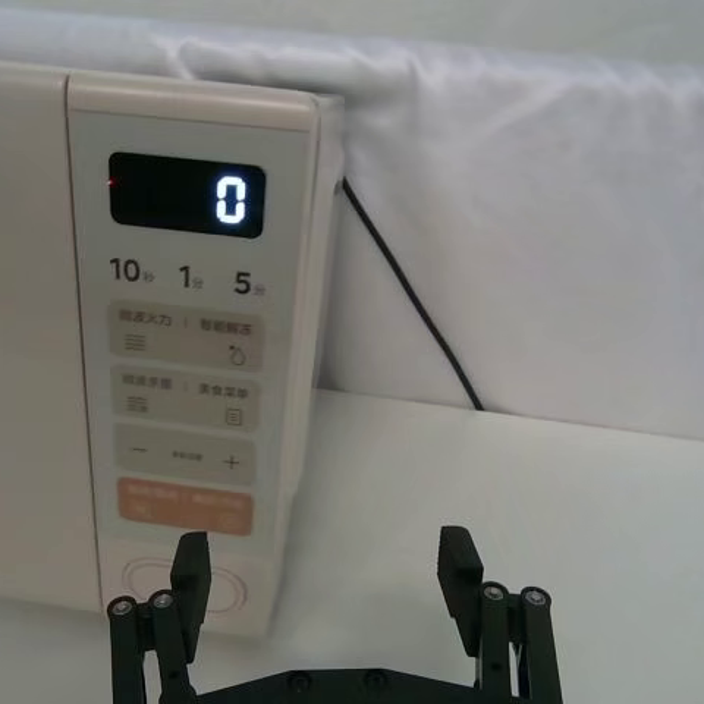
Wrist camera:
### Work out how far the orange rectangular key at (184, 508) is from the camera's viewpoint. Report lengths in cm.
It's about 24.5 cm away.

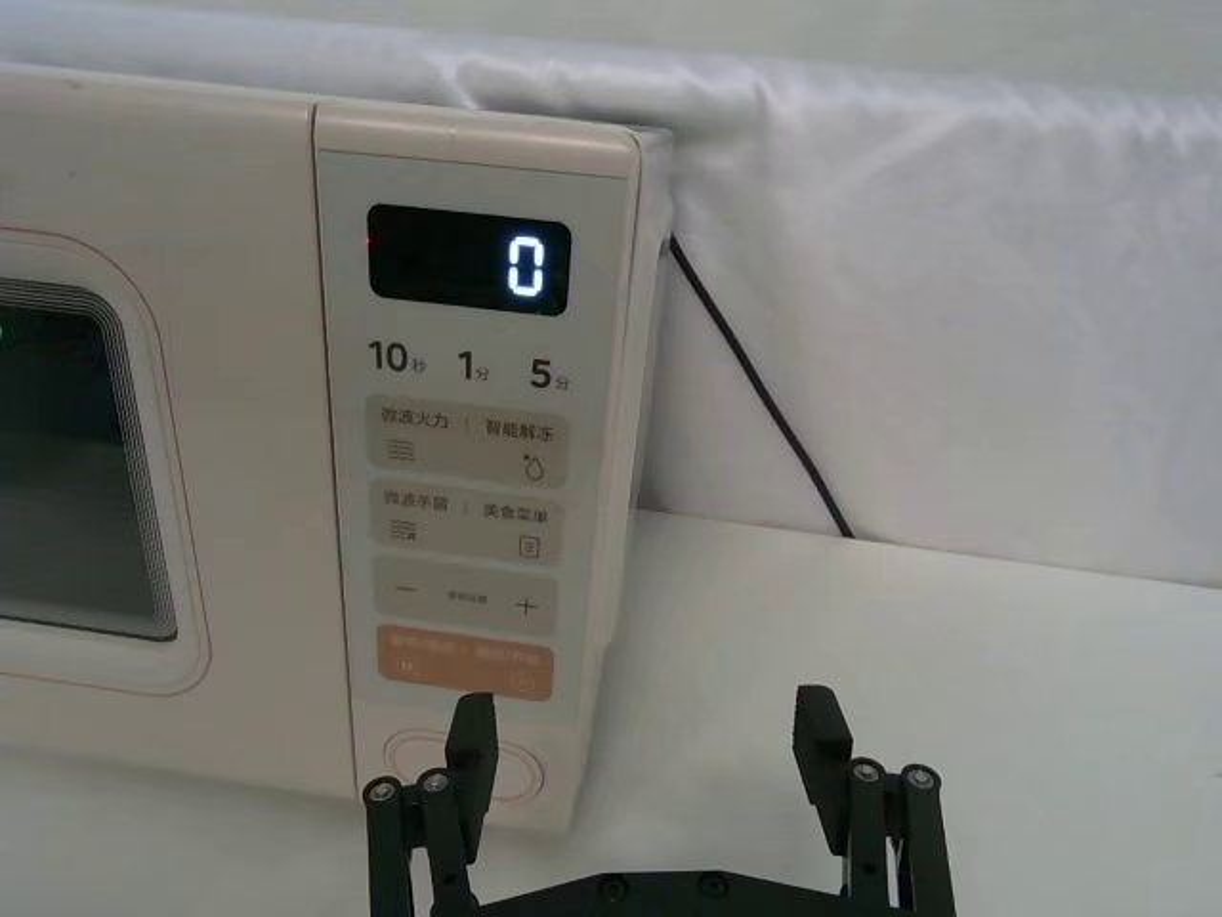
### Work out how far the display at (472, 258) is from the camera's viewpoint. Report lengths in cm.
It's about 19.1 cm away.

